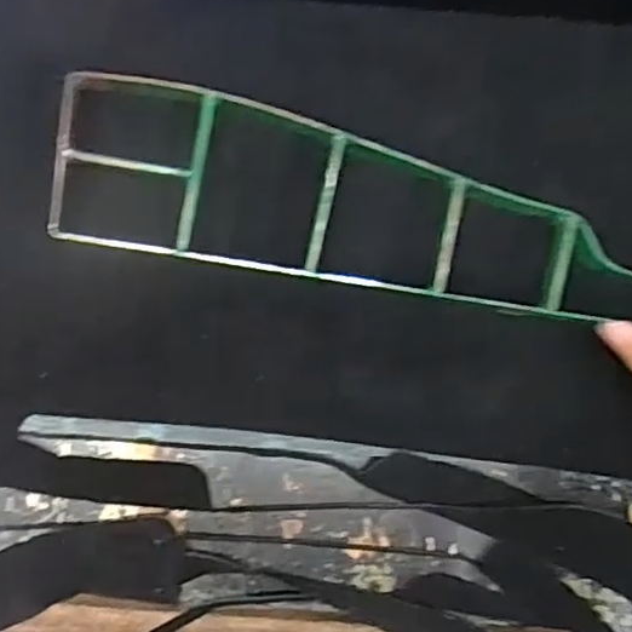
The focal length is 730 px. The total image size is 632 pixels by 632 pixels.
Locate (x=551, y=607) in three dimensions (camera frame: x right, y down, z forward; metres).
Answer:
(0.165, 0.210, 0.541)

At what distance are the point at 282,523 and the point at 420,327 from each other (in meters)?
0.168

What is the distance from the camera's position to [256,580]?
506mm

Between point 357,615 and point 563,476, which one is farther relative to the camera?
point 563,476

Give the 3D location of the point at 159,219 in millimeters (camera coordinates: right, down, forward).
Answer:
(-100, -60, 454)

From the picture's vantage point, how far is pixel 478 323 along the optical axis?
1.617 ft

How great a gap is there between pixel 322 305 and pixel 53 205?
7.37 inches

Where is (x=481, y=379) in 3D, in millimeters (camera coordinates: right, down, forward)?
(106, 44, 503)

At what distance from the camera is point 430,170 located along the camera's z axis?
1.614 feet

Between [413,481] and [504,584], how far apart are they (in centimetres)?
9.9

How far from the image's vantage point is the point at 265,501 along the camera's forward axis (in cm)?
50.9

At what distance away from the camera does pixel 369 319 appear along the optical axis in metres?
0.496

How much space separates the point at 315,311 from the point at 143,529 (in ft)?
0.624

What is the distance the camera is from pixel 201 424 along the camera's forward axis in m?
0.479

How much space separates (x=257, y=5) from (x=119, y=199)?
15.2 cm

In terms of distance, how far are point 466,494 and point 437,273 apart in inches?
6.53

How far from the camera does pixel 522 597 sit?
53.9 centimetres

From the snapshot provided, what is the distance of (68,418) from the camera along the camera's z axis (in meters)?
0.469

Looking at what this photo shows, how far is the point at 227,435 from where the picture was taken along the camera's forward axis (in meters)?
0.484
